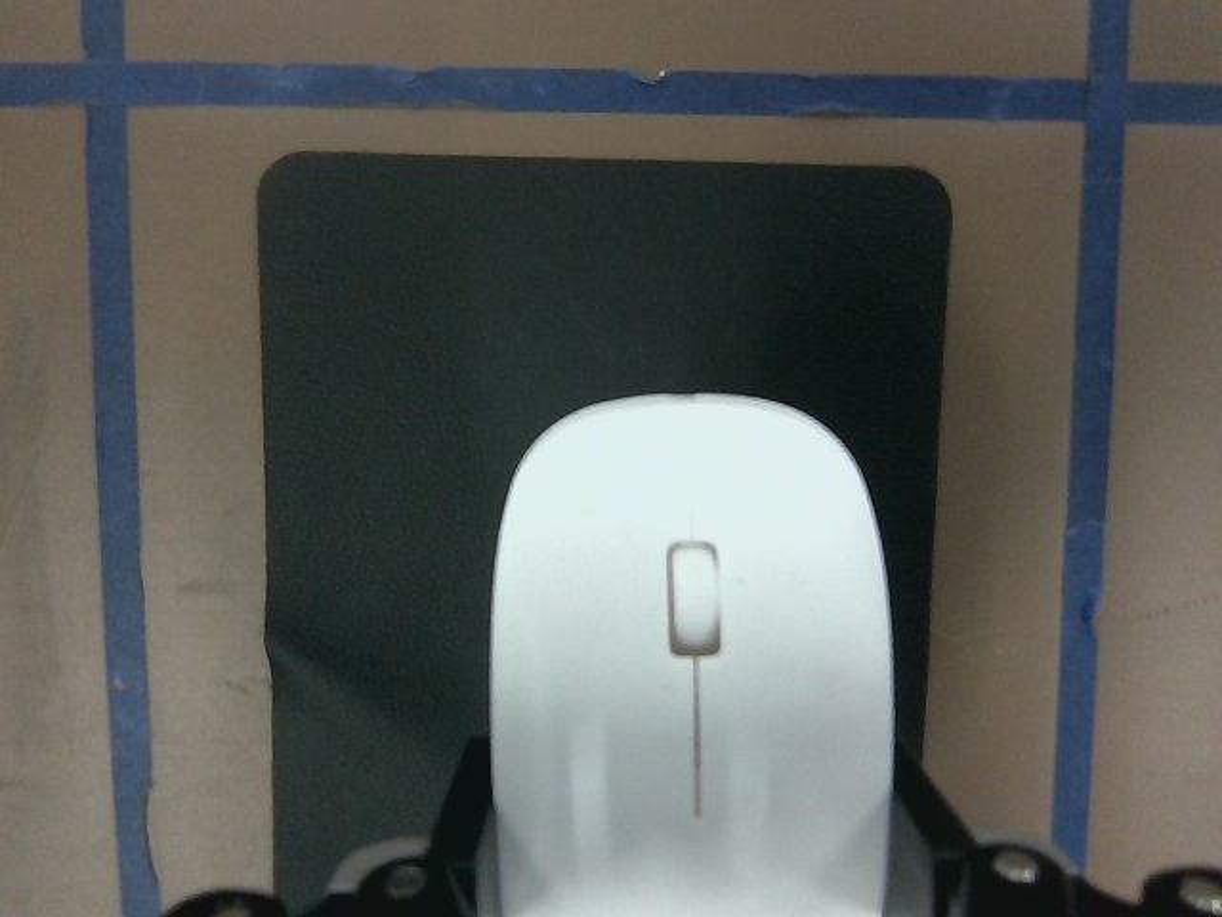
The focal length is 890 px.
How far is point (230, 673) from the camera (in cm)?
22.1
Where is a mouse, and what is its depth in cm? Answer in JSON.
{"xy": [694, 707], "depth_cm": 13.1}
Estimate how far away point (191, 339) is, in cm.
21.4
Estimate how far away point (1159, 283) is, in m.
0.22
